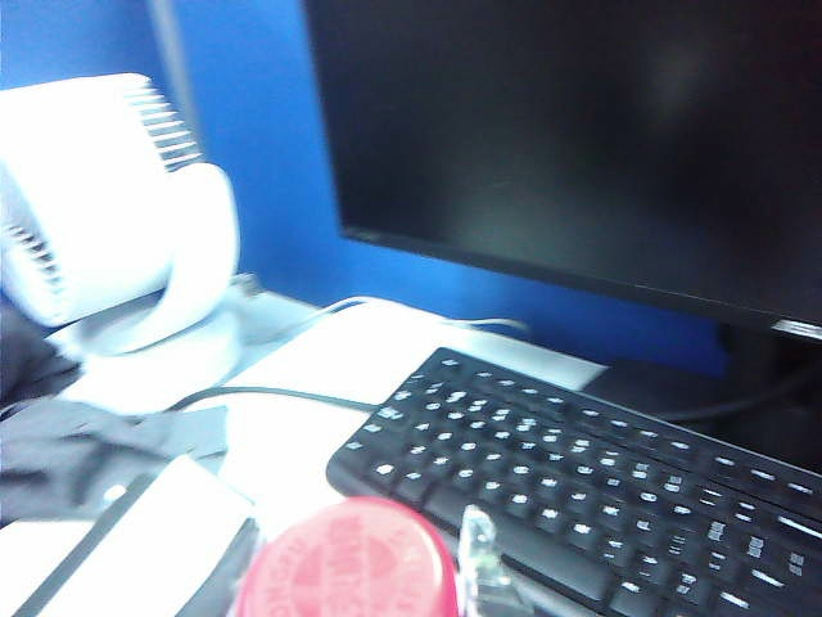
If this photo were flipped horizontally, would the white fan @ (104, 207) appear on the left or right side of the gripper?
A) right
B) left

A) right

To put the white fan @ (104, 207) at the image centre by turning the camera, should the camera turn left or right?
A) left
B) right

A) left

